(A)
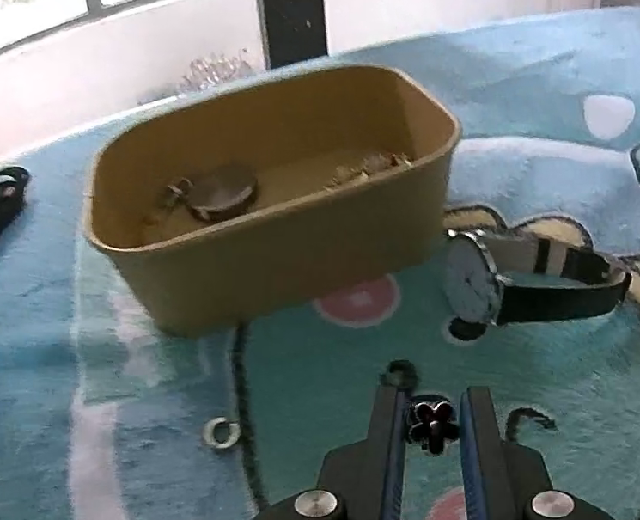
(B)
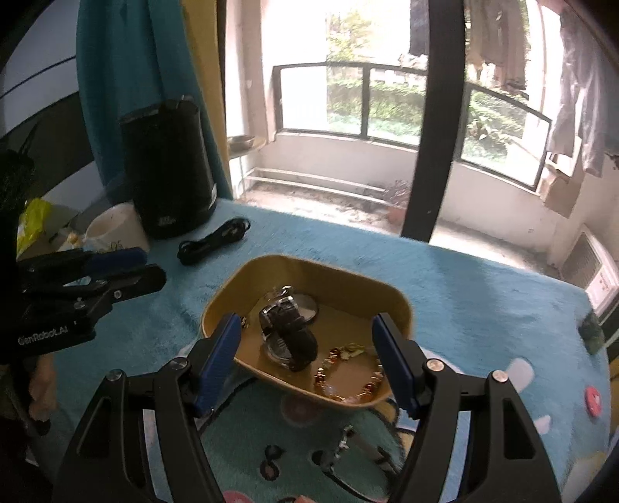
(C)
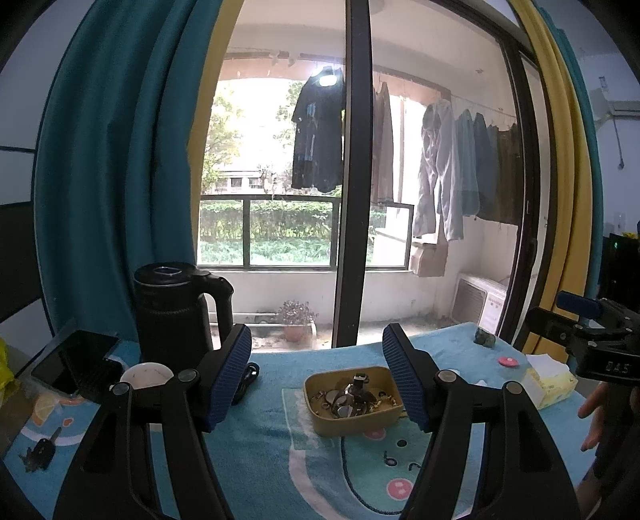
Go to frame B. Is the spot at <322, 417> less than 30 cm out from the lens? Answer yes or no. yes
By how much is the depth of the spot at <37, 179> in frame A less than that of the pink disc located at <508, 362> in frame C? 6.3 cm
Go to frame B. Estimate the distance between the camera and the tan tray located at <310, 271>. around 22.5 cm
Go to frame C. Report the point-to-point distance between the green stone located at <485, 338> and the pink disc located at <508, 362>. around 10.4 cm
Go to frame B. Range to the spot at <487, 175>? around 122.8 cm
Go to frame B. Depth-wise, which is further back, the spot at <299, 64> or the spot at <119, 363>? the spot at <299, 64>
